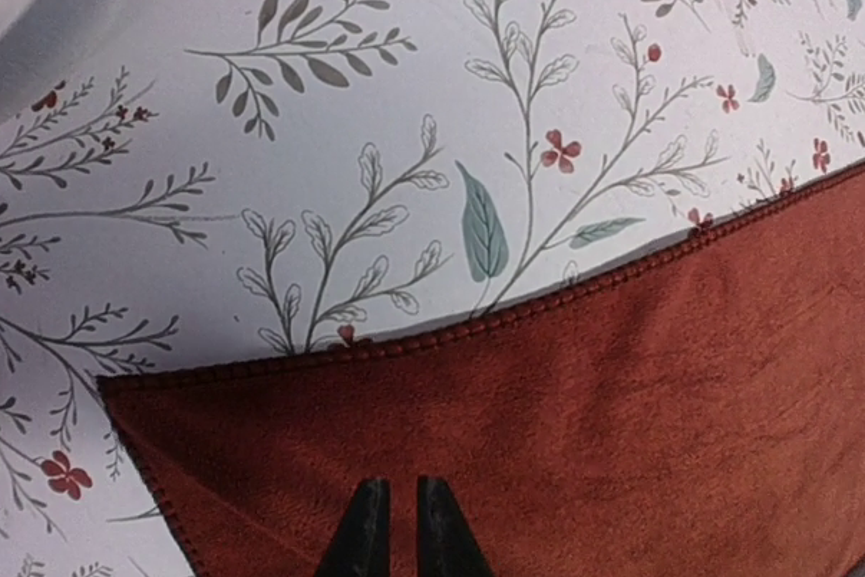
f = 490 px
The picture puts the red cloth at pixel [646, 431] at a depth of 15.0 cm.
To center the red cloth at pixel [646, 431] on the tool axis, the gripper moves 8.6 cm right and 3.5 cm down.
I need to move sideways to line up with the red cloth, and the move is 8.6 cm right.
